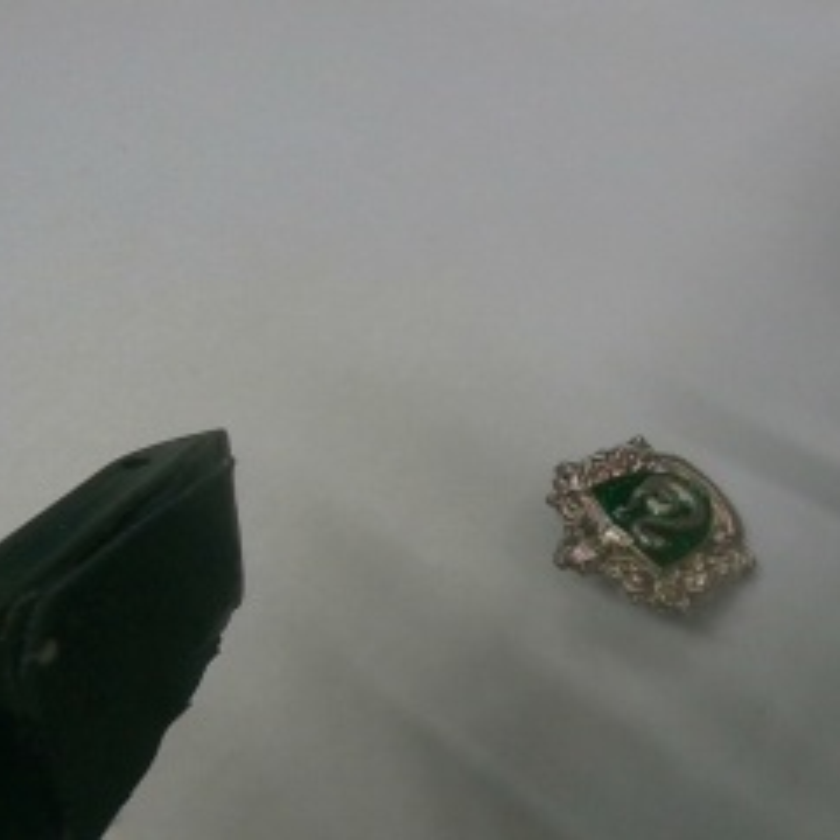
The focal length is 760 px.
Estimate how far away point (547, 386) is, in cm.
16.5
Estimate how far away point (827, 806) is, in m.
0.113
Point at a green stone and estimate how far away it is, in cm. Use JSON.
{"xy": [656, 502], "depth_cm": 13.8}
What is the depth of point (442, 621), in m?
0.133
